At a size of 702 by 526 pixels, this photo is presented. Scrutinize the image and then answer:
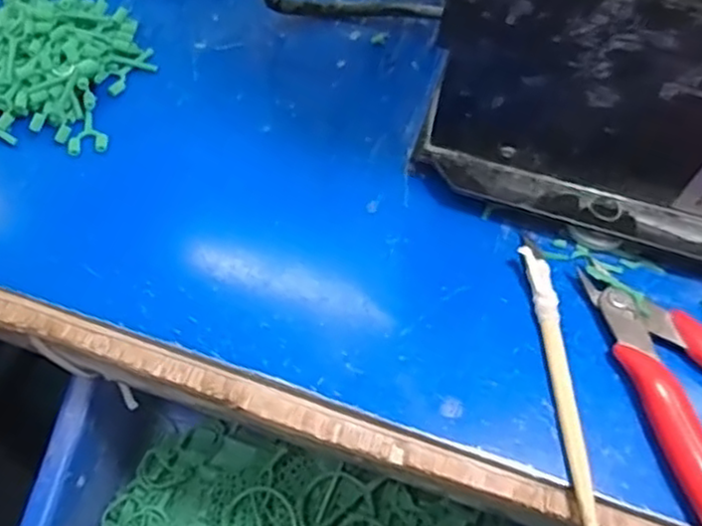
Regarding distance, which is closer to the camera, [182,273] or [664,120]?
[664,120]

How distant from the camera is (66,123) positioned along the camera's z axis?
297 mm

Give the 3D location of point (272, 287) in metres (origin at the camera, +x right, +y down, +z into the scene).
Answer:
(-0.031, 0.009, 0.269)

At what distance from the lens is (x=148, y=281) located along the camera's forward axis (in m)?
0.267

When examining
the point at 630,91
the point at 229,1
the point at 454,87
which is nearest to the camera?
the point at 630,91

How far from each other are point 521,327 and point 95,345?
162 millimetres

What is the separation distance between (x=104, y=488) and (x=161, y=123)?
0.181 m

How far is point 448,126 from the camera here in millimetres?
279

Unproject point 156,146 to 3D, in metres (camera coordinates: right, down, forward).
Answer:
(-0.089, -0.053, 0.300)

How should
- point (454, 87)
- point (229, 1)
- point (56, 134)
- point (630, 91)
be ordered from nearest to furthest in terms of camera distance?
point (630, 91), point (454, 87), point (56, 134), point (229, 1)

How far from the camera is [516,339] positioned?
0.866 feet

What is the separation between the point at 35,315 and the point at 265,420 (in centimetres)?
9.9

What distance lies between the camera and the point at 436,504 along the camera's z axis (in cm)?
35.0

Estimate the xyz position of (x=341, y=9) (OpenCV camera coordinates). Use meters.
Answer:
(-0.005, -0.134, 0.346)

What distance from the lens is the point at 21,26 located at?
0.303m

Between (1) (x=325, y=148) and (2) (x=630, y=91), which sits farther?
(1) (x=325, y=148)

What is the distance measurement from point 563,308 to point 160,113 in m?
0.196

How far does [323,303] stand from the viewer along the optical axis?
0.879 feet

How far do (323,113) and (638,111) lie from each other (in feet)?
0.451

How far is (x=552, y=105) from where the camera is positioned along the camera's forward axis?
251 mm

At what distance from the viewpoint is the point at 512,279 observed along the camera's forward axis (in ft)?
0.907

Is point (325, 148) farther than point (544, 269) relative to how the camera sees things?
Yes
